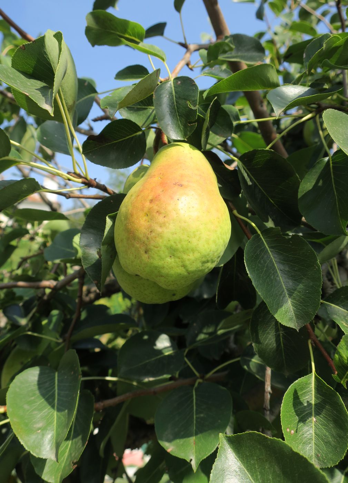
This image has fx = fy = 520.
1. Depth-wise, pixel (143, 242) or the green leaf at (44, 405): which comes first? Reply in plain English.
Pixel (143, 242) is closer.
2. What's the distance from my viewpoint to the ripe pear on tree at (172, 219)? Reply in plain English.
About 31.0 cm from the camera.
3. What's the camera's distance to pixel (329, 206)? Reply in plain English.
Somewhere near 35.0 cm.
4. How far is pixel (345, 178) from me, looking through this camera? Reply in plain English.
Roughly 35.2 cm from the viewpoint.
5. How far is the green leaf at (44, 405) to the ripe pear on tree at (172, 219)? Reply in plain English.
Straight line: 17.1 cm.
6. What depth would a depth sensor at the camera report for pixel (206, 401)? Reply in plain English.
About 39.0 cm from the camera.
